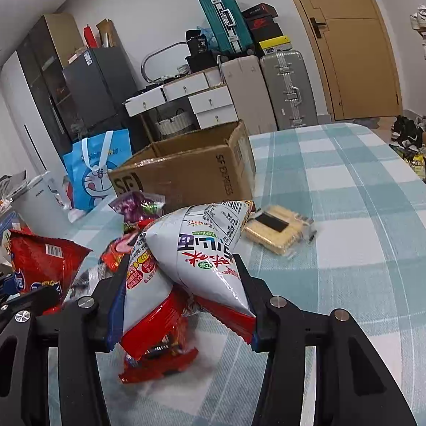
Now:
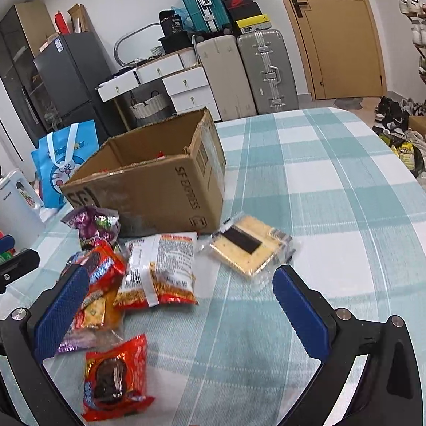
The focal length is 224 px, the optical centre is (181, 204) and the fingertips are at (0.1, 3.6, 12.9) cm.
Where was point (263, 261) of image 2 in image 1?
[291, 237]
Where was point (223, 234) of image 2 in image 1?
[255, 219]
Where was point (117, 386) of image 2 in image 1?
[163, 339]
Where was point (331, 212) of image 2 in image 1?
[346, 203]
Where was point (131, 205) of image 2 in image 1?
[173, 192]
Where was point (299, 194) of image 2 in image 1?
[318, 191]
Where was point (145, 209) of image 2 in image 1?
[185, 195]
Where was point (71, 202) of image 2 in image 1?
[116, 189]
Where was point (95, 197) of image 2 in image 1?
[140, 183]
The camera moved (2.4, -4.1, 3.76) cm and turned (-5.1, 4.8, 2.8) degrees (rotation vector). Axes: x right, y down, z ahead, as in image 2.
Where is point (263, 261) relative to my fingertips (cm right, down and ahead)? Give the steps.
Match in image 1: (291, 237)
Lens distortion: significant, but it mostly cancels in the depth
Corrected for the turn = (291, 237) rotated by (5.1, -4.8, -2.8) degrees = (269, 211)
Disparity in y = 211 - 261 = -50 px
Pixels from centre = 211 - 204 = 7 px
Depth = (focal length * move down - pixels from centre * move ahead) / disparity = (224 * (-4.1) - 7 * 3.76) / (-50) = (-918.4 - 26.32) / (-50) = -944.72 / (-50) = 18.9 cm
Right of the camera ≈ 7.5 cm
Down from the camera ≈ 5.2 cm
From the fingertips = (right, down, depth) - fingertips = (7.5, 5.2, 18.9) - (0.1, 3.6, 12.9) = (7.4, 1.6, 6.0) cm
Between the fingers? no
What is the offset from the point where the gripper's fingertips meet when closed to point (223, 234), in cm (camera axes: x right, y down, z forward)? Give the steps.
Match in image 1: (255, 219)
Lens distortion: small
Corrected for the turn = (255, 219) rotated by (5.1, -4.8, -2.8) degrees = (235, 196)
Disparity in y = 196 - 234 = -38 px
Pixels from centre = 196 - 204 = -8 px
Depth = (focal length * move down - pixels from centre * move ahead) / disparity = (224 * (-4.1) - (-8) * 3.76) / (-38) = (-918.4 - (-30.08)) / (-38) = -888.32 / (-38) = 23.4 cm
Right of the camera ≈ 4.6 cm
Down from the camera ≈ 3.2 cm
From the fingertips = (right, down, depth) - fingertips = (4.6, 3.2, 23.4) - (0.1, 3.6, 12.9) = (4.5, -0.4, 10.5) cm
Between the fingers? no
